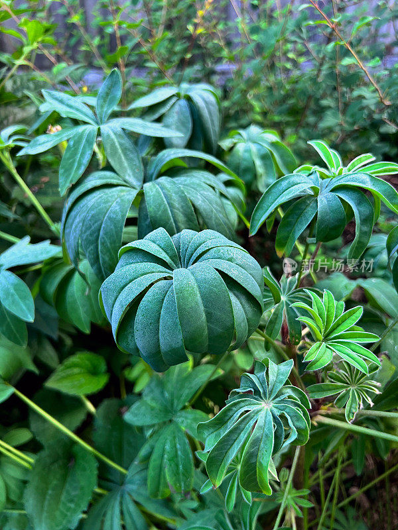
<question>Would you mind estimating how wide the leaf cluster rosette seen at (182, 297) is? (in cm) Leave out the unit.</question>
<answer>7.4</answer>
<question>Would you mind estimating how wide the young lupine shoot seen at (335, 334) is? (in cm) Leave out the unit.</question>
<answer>5.3</answer>
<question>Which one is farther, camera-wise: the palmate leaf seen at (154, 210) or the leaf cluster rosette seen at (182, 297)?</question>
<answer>palmate leaf</answer>
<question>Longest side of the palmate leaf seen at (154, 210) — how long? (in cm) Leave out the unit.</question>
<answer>10.6</answer>
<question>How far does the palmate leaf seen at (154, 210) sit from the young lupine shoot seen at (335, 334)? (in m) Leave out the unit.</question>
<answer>0.120</answer>
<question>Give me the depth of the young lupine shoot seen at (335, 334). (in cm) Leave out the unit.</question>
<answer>29.7</answer>
